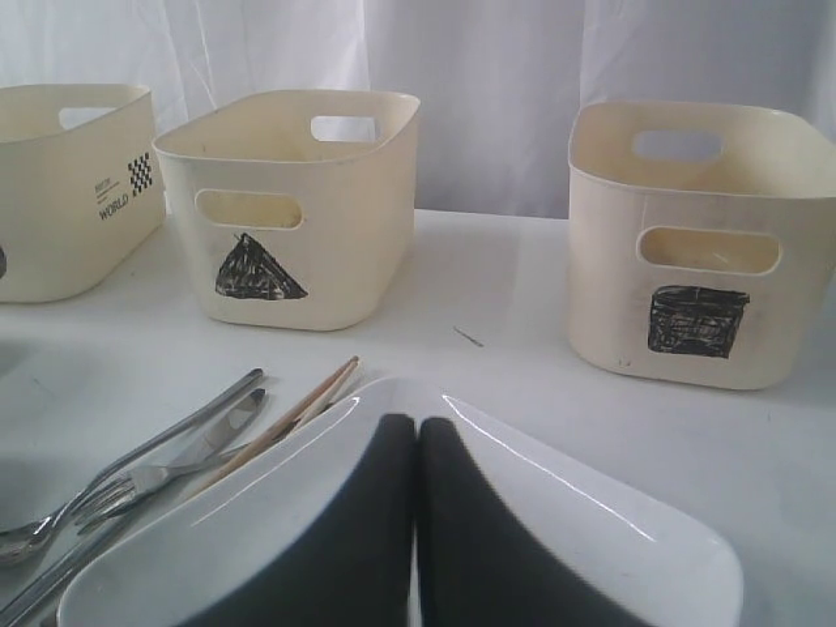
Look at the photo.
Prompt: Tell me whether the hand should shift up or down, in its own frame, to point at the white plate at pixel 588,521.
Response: It's down in the gripper's frame.

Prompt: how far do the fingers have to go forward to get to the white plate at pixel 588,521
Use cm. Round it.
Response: 17 cm or so.

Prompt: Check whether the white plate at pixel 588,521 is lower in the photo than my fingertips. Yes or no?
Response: Yes.

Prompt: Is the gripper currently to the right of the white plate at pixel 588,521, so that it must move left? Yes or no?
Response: no

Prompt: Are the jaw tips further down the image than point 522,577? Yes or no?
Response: No.

